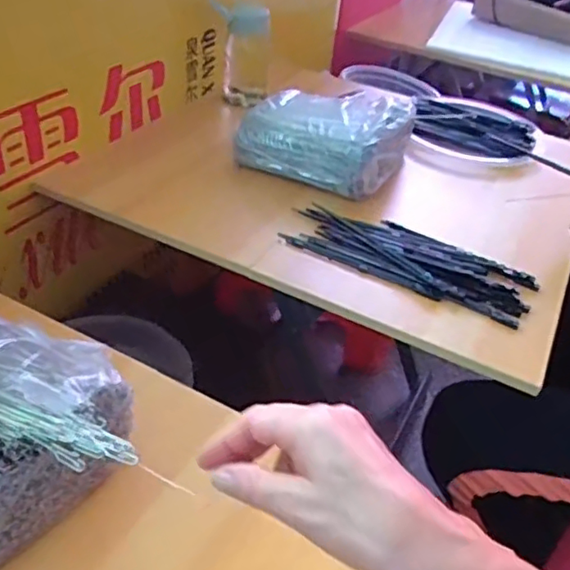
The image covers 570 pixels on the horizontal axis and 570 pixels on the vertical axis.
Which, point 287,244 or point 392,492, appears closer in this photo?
point 392,492

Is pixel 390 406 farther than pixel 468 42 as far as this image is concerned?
No

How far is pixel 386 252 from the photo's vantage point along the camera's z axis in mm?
650

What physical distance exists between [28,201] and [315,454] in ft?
1.827

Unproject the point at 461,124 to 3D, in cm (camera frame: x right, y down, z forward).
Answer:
(26.3, -24.0, 90.9)

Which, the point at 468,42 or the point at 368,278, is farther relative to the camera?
the point at 468,42

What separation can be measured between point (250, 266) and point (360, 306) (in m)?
0.123

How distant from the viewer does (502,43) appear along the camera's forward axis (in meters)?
1.517

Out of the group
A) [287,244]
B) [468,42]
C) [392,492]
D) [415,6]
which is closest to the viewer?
[392,492]

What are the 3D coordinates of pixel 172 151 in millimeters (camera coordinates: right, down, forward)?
(-169, -201, 913)

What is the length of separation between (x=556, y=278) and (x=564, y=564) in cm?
33.1

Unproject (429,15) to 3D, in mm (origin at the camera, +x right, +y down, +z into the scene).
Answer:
(454, -844, 1910)

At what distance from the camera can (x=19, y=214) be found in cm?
71.2

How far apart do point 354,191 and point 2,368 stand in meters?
0.457

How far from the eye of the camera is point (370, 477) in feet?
0.916

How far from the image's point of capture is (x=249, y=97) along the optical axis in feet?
3.128

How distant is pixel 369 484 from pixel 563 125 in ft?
6.341

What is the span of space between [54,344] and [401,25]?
1587mm

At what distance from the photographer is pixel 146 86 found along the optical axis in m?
0.834

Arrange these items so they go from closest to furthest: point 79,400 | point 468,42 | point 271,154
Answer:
1. point 79,400
2. point 271,154
3. point 468,42

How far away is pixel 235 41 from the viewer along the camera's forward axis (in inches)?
35.39

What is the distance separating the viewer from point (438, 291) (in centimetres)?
61.8

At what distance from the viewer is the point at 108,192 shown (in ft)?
2.692
